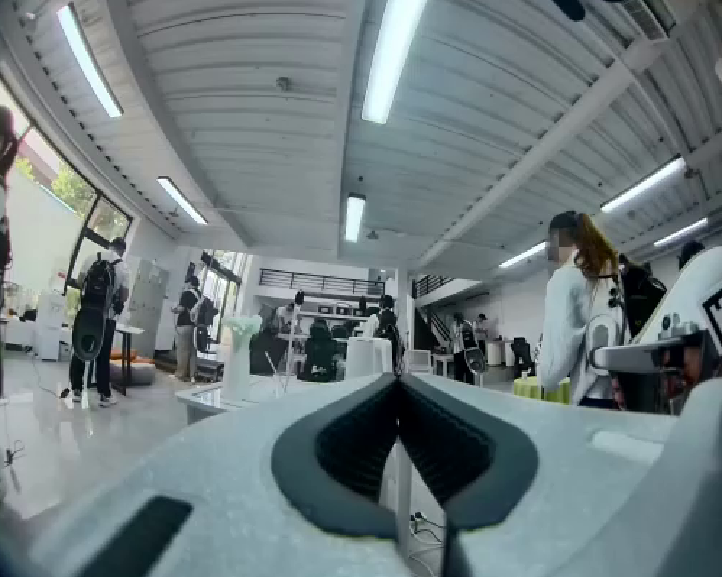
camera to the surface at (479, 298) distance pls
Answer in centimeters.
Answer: 583.3 centimeters
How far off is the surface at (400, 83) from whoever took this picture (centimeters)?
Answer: 132.4 centimeters
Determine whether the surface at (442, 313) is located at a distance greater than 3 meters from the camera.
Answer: yep
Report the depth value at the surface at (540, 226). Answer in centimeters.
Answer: 292.7 centimeters
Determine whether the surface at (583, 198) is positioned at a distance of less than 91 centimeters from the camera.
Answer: nope
